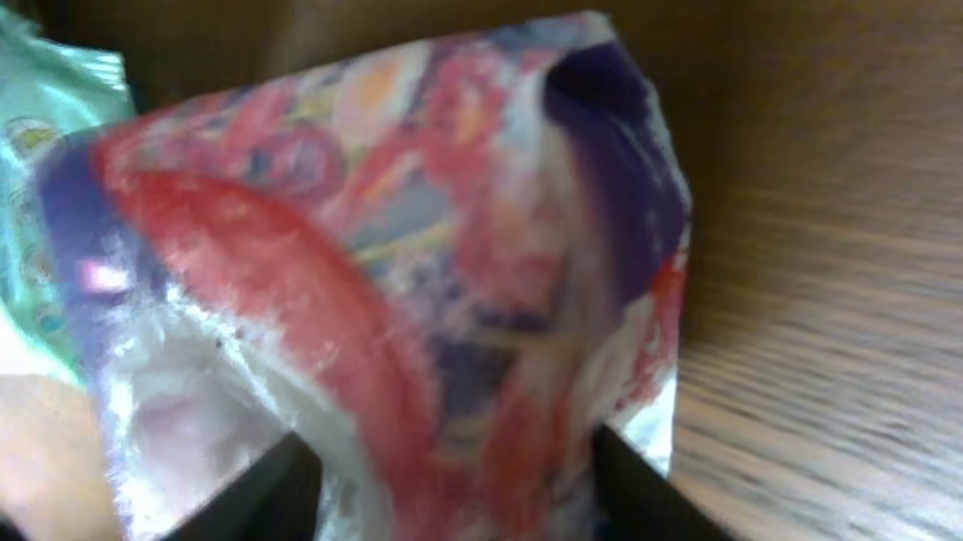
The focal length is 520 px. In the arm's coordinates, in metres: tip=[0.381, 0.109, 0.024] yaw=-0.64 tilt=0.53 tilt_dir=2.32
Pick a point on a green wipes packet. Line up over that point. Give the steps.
Green wipes packet: at (45, 107)
Spot straight below the gripper: (518, 365)
Gap right in the image: about -0.145 m
Gap up in the image: about 0.056 m
Image right, in the arm's axes = (cos(yaw), sin(yaw)) = (cos(-0.64), sin(-0.64)) = (0.802, -0.597)
Image up, in the arm's axes = (-sin(yaw), cos(yaw)) = (0.597, 0.802)
Move = gap right * image right + gap up * image up = -0.145 * (0.802, -0.597) + 0.056 * (0.597, 0.802) = (-0.083, 0.131) m
Goal = tip + move = (0.381, 0.109) + (-0.083, 0.131) = (0.298, 0.240) m
Distance to move = sqrt((-0.083)^2 + 0.131^2) = 0.155 m
Lined up already (within 0.02 m)? 0.155 >= 0.02, so no
